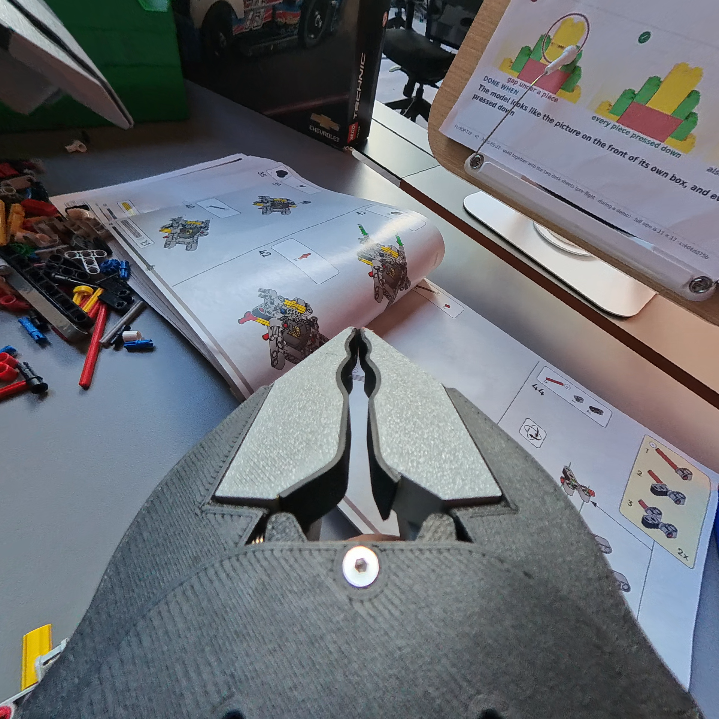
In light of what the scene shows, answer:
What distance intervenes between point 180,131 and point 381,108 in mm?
322

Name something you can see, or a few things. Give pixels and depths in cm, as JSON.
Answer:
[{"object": "printed sheet", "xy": [583, 117], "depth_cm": 23.4}, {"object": "green box", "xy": [117, 58], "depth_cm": 30.0}, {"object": "black product box", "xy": [303, 66], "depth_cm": 35.2}]

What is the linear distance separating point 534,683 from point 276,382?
0.275 ft

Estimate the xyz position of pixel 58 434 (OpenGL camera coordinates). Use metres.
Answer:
(-0.162, -0.041, -0.163)

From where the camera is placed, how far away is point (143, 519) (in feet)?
0.197

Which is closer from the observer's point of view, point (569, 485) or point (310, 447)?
point (310, 447)

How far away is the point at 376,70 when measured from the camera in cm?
36.0

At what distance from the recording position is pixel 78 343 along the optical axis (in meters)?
0.193

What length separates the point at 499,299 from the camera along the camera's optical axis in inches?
11.16

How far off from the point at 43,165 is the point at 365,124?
350 millimetres

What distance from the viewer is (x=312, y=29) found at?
1.063ft

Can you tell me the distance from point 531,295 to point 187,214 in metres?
0.326

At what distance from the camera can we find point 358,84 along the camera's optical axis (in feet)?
1.137

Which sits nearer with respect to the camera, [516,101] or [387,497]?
[387,497]

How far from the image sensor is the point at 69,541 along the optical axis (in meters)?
0.140

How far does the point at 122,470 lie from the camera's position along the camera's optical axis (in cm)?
15.9

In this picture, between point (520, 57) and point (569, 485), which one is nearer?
point (569, 485)

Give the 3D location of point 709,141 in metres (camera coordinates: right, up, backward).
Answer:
(0.240, 0.149, -0.206)
